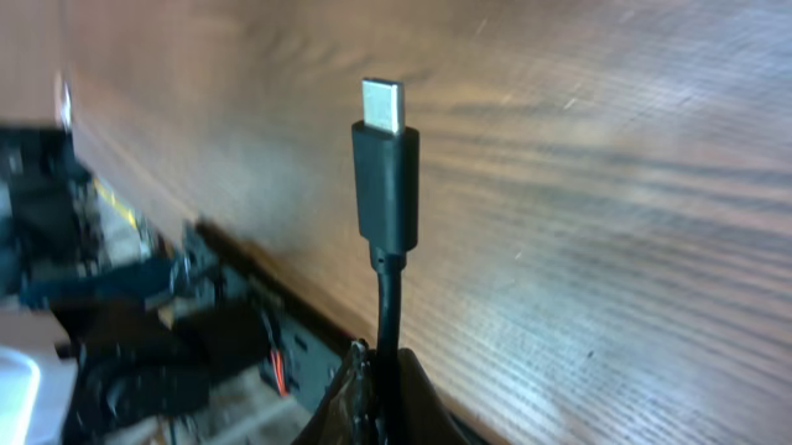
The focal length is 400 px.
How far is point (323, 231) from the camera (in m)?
0.315
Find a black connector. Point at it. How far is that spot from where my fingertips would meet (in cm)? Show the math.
Where the fingertips would meet: pixel (391, 368), depth ≈ 9.5 cm
Black connector: pixel (386, 142), depth ≈ 7.4 cm
Forward = object depth - fingertip depth = 7.4 - 9.5 = -2.1 cm
Right of the fingertips ≈ -0.1 cm
Down from the fingertips ≈ -4.9 cm
Distance = √(forward² + right² + down²) = √((-2.1)² + (-0.1)² + (-4.9)²) = 5.3 cm
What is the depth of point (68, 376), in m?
0.207
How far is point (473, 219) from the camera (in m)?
0.235
